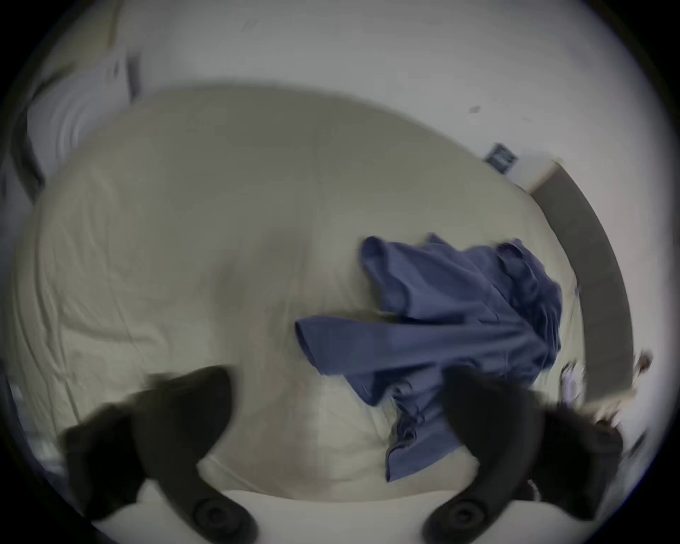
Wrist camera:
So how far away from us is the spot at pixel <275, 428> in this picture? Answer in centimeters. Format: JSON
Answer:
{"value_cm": 12.3}
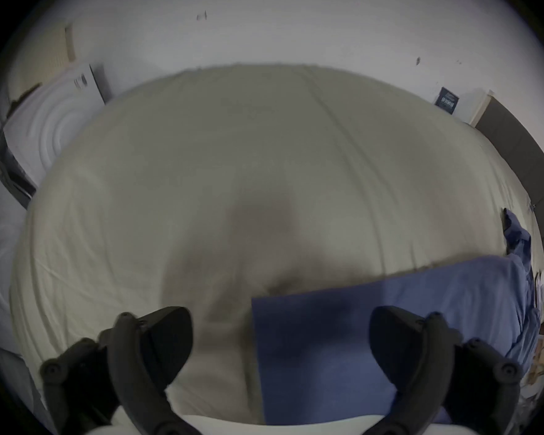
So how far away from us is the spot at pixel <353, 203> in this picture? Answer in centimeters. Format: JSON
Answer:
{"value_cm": 10.8}
